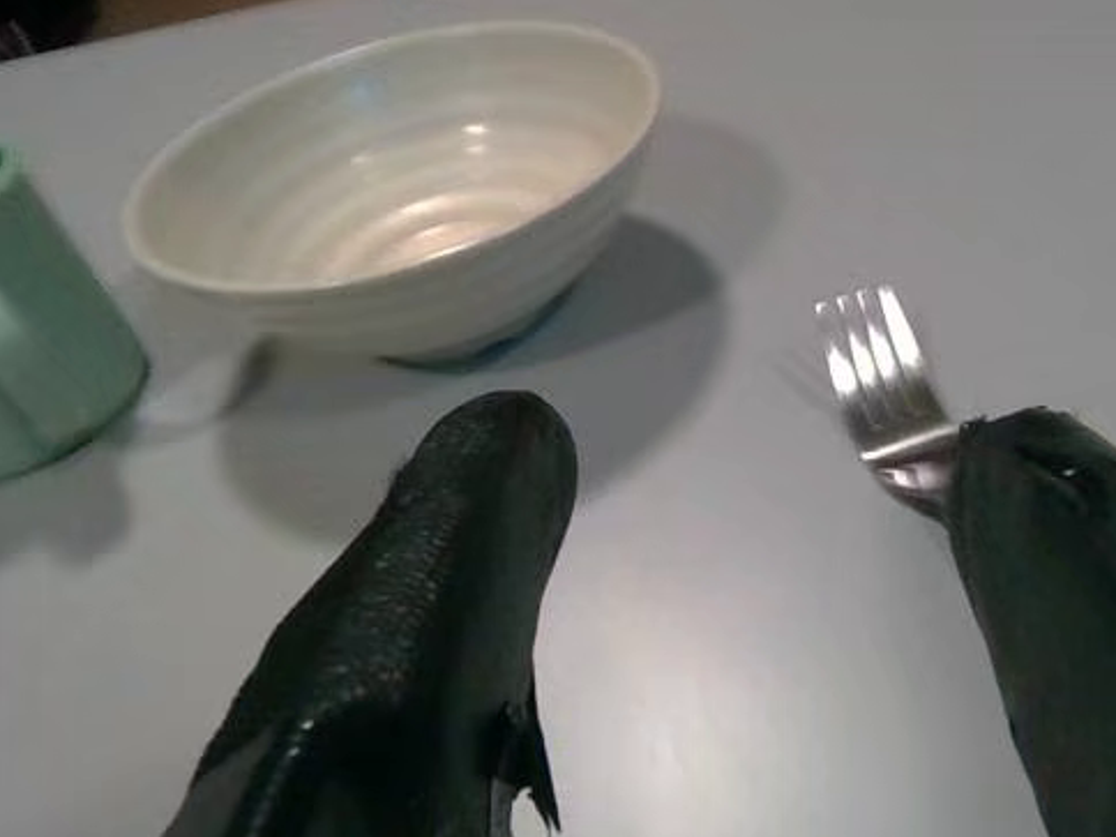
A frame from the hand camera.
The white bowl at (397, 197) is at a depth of 32.9 centimetres.
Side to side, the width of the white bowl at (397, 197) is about 14.6 centimetres.
